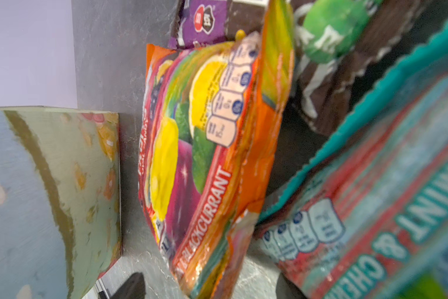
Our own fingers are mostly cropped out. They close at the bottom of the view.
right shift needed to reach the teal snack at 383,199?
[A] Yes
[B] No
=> A
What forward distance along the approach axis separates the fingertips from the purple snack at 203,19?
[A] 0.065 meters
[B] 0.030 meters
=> A
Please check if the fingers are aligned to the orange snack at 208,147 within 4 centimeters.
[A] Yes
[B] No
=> B
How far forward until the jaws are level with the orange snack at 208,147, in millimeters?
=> 6 millimeters
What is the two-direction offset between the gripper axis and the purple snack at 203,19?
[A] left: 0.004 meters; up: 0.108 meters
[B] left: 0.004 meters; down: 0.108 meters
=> A
